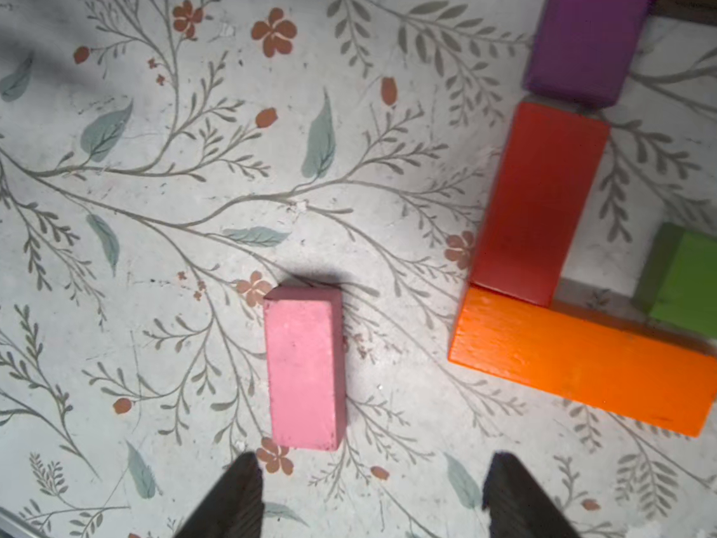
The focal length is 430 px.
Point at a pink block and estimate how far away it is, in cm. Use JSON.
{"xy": [307, 367], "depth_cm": 16.9}
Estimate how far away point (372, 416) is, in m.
0.18
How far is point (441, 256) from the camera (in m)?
0.17
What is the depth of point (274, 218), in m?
0.18
